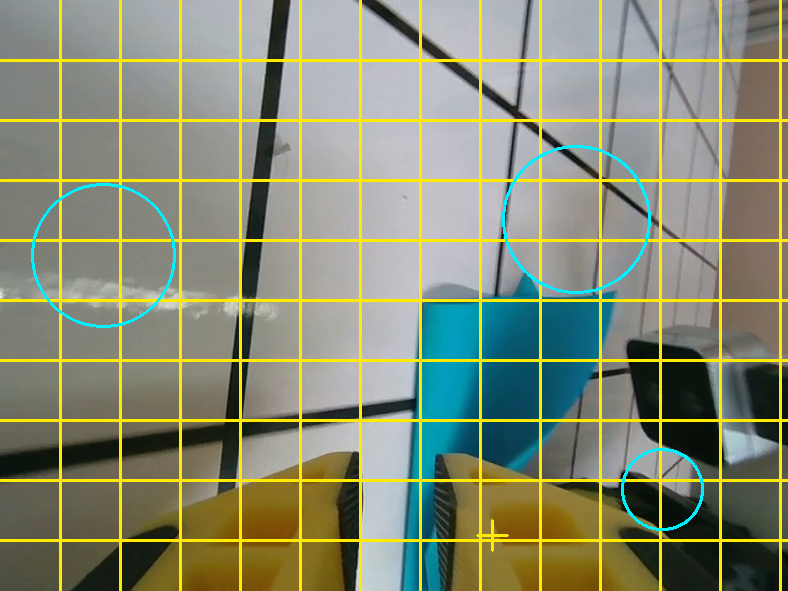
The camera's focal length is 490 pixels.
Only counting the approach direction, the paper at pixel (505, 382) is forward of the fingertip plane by 0.077m.
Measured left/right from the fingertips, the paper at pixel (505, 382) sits 0.040m right.
